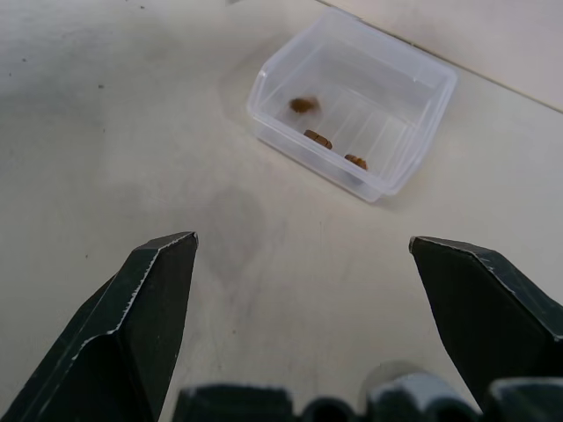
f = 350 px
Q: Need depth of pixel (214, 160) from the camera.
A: About 20.4cm from the camera.
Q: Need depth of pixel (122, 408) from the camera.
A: About 6.2cm from the camera.
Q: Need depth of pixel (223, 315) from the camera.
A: About 15.9cm from the camera.
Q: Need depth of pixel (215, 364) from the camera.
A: About 14.8cm from the camera.
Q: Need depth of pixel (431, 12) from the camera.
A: About 32.9cm from the camera.
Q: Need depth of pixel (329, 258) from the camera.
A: About 18.5cm from the camera.
